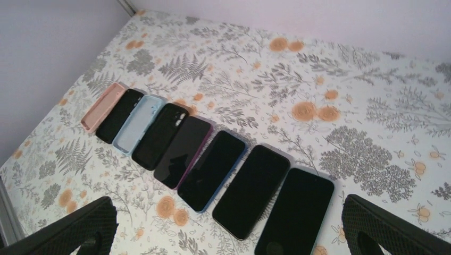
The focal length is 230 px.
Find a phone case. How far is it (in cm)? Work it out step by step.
Pixel: (96, 114)
Edges: (84, 129), (120, 84)
Size in the image = √((120 - 84)² + (129 - 84)²) = 58 px
Physical size ≈ 15.8 cm
Distance = focal length × physical size / size in the image = 230 × 15.8 / 58 = 62.7 cm
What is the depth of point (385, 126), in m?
0.341
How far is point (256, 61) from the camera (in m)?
0.498
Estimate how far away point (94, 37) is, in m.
0.806
